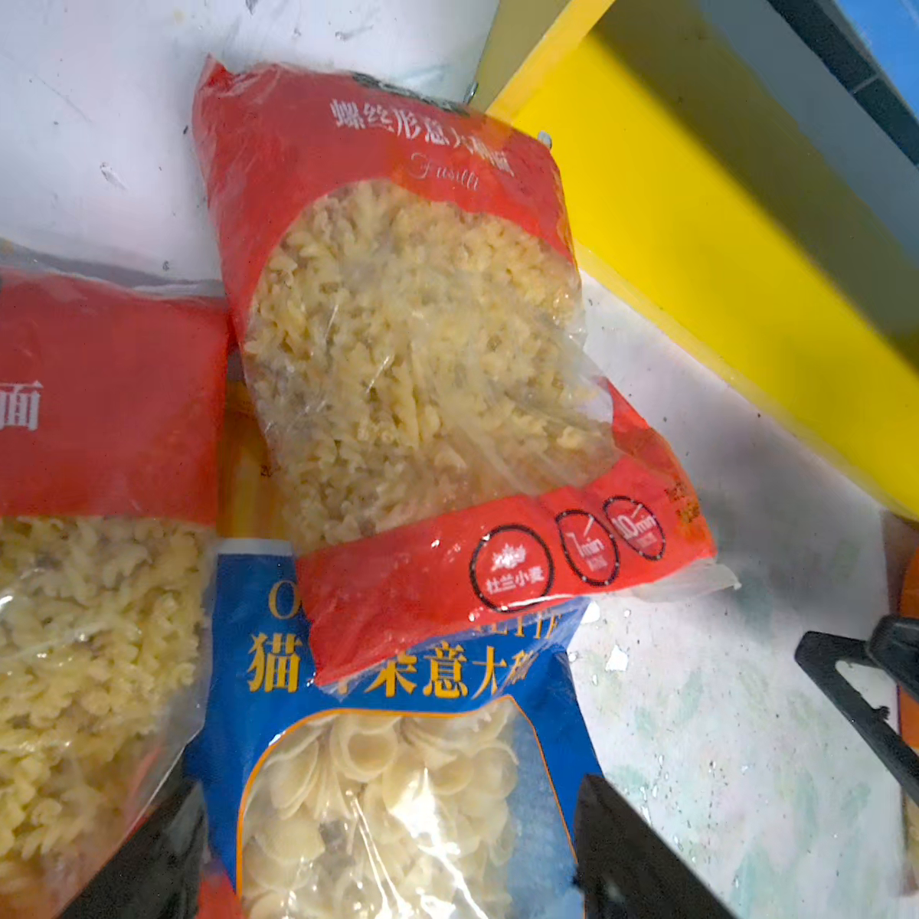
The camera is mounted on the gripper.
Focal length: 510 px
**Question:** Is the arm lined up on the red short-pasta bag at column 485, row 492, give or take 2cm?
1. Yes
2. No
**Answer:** 2. No

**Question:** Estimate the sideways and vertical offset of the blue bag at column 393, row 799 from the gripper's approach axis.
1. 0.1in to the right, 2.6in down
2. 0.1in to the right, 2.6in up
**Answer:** 1. 0.1in to the right, 2.6in down

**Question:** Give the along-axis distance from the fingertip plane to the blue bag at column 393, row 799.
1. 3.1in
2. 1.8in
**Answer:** 2. 1.8in

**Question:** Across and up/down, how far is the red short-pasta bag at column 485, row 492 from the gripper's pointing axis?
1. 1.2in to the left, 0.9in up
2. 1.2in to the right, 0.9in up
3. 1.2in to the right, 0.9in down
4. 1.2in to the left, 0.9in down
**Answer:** 2. 1.2in to the right, 0.9in up

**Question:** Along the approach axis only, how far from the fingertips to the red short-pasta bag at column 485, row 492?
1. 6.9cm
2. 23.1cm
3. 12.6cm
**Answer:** 1. 6.9cm

